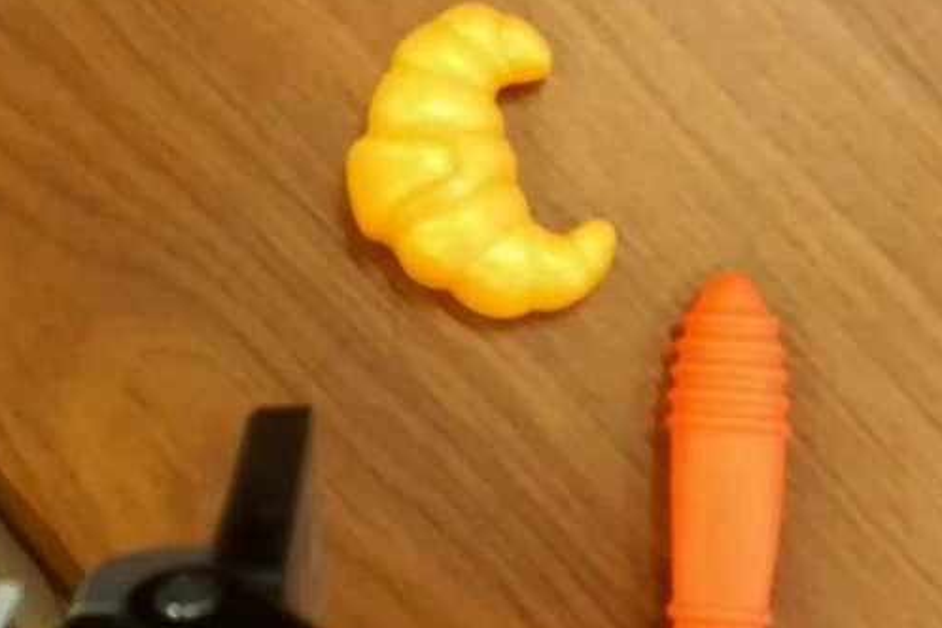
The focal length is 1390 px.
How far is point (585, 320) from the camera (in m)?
0.290
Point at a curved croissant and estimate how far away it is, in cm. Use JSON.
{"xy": [441, 209], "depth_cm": 27.4}
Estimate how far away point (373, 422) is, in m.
0.288
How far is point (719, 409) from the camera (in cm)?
27.2
